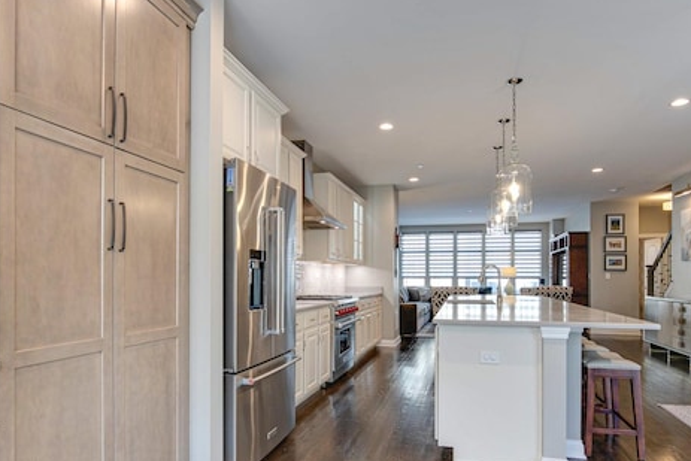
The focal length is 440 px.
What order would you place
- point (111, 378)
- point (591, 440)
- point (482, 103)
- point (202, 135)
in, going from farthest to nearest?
point (482, 103) → point (591, 440) → point (202, 135) → point (111, 378)

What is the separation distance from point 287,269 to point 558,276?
33.0ft

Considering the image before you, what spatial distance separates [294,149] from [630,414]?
12.5 feet

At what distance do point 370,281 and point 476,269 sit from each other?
621 cm

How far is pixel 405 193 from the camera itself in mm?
8274

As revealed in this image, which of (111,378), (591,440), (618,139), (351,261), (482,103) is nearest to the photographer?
(111,378)

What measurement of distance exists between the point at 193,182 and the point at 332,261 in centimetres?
363

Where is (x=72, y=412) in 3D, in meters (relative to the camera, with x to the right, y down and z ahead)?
(-0.99, 0.66, 1.58)

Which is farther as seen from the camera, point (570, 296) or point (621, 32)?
point (570, 296)

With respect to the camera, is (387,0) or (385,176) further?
(385,176)

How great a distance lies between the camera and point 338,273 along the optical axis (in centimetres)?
701

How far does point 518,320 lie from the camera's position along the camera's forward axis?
104 inches

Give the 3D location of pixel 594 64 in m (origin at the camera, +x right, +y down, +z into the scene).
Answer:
(1.77, -1.17, 3.22)

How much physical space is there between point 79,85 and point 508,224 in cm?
412

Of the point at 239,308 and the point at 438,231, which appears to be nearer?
the point at 239,308

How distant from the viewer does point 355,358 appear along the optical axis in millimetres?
5434

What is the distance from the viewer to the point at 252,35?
2.93 meters

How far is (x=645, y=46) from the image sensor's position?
2971 mm

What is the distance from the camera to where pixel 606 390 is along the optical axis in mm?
2973

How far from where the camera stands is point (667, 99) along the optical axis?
150 inches

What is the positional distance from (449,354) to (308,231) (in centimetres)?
332

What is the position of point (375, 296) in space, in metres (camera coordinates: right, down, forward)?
(0.46, 1.02, 6.74)

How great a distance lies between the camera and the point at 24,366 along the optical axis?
1.43 meters
